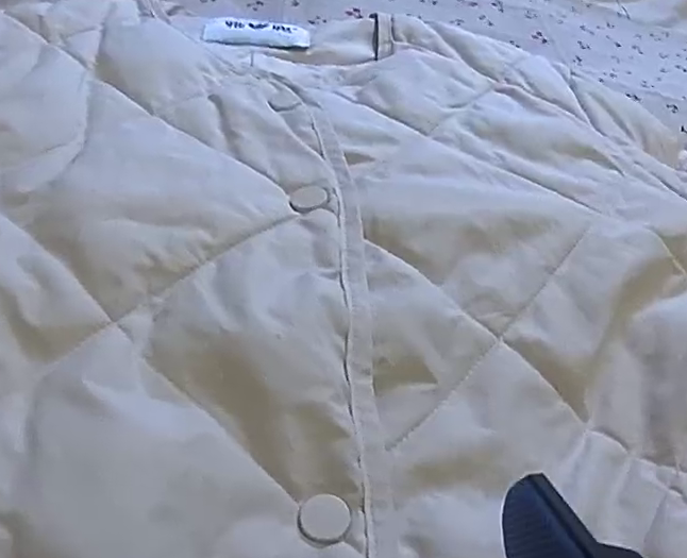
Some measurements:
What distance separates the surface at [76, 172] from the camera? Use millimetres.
The surface at [76, 172] sits about 239 mm away.
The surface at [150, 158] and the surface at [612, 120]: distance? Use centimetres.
~30.0 cm
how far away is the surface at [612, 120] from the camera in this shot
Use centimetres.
It's about 40.1 cm away.
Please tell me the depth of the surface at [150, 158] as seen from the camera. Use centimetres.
Depth: 25.6 cm.
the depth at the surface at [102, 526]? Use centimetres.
Close to 15.3 cm.
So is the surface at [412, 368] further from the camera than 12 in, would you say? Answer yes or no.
no
